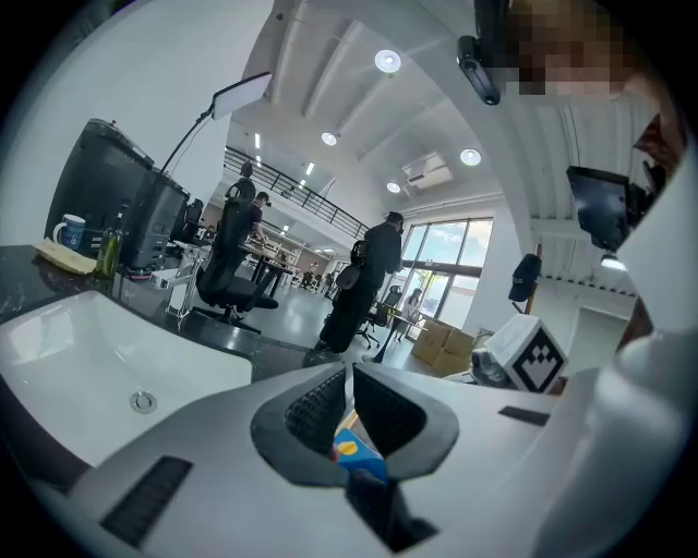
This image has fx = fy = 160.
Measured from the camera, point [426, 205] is 5.00 meters away.
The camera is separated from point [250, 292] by 1.11 meters.
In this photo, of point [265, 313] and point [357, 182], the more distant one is point [357, 182].
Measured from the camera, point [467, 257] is 3.95 meters away.
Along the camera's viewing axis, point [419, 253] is 5.45 meters out.
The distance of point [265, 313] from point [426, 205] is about 5.64 meters.
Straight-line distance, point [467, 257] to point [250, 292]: 4.96 meters.
